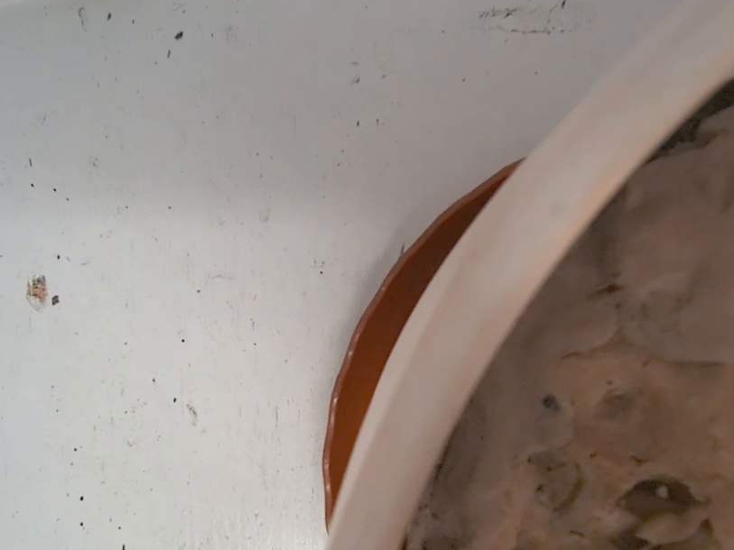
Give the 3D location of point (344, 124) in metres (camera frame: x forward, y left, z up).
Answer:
(0.204, 0.008, 0.043)

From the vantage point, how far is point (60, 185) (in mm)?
213

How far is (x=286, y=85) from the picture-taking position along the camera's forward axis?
0.670 feet

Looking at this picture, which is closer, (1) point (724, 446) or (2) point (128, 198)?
(1) point (724, 446)

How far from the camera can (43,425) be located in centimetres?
21.5

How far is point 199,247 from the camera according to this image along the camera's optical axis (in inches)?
8.24

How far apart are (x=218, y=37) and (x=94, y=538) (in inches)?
6.94

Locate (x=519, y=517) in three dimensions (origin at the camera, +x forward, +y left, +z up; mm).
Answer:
(103, -26, -40)

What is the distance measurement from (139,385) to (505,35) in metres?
0.16

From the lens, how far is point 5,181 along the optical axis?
0.706ft

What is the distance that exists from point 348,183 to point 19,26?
0.13 meters

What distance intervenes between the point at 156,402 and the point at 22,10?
0.13 m

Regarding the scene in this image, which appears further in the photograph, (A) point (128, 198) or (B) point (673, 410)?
(A) point (128, 198)

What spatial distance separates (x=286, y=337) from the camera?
208 mm

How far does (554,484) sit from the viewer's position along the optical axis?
0.10 m

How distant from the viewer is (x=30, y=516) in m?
0.21

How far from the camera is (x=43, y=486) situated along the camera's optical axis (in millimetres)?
214

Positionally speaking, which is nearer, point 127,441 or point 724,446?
point 724,446

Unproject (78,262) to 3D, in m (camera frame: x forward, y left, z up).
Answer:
(0.213, 0.105, 0.003)

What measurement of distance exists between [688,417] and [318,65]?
0.477ft

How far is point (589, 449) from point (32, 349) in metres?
0.20
